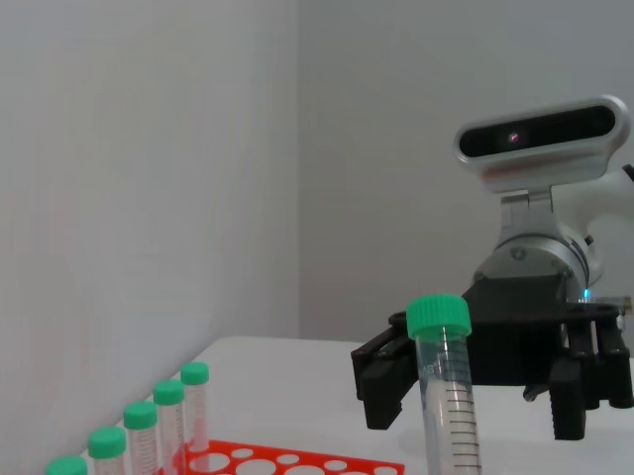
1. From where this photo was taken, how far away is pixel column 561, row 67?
That's 111 centimetres.
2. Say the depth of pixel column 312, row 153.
The camera is 123 centimetres from pixel column 312, row 153.
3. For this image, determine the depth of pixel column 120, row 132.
64 centimetres.
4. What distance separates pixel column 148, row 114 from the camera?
The depth is 69 centimetres.
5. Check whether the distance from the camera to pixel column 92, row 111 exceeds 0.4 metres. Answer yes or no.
yes
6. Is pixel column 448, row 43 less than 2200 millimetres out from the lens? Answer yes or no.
yes
